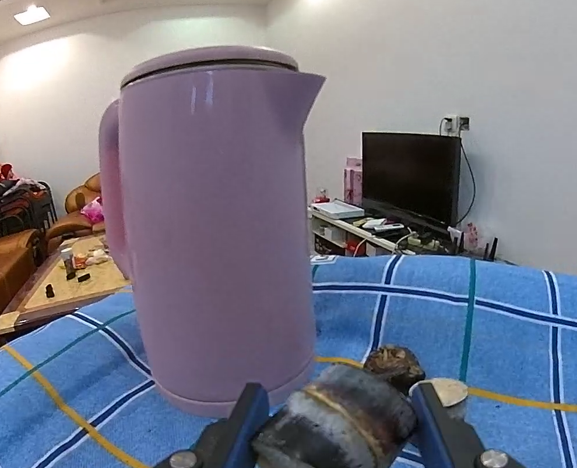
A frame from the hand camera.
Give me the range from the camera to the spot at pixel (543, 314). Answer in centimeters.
Roughly 24.0 cm.
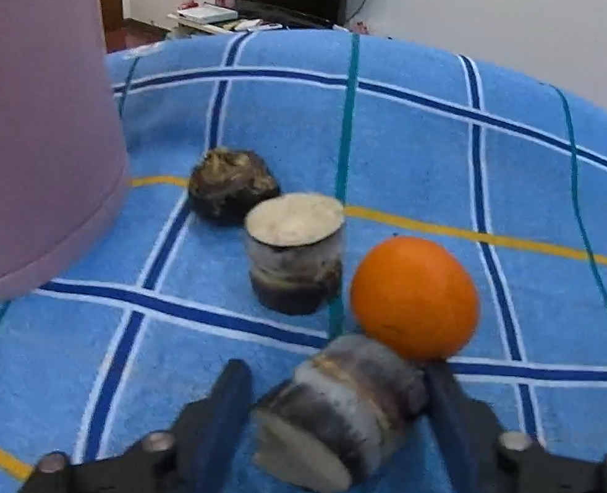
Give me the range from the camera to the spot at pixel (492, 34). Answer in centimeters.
Roughly 107.0 cm.
